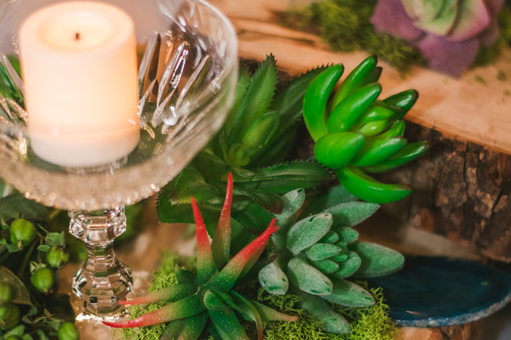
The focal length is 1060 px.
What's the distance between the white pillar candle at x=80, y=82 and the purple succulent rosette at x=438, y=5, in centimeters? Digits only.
20
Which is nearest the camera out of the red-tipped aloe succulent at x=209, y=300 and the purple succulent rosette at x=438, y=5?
red-tipped aloe succulent
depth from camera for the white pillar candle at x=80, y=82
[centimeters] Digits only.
37
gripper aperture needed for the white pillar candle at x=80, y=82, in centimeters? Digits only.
4
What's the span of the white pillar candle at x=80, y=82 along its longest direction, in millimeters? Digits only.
59
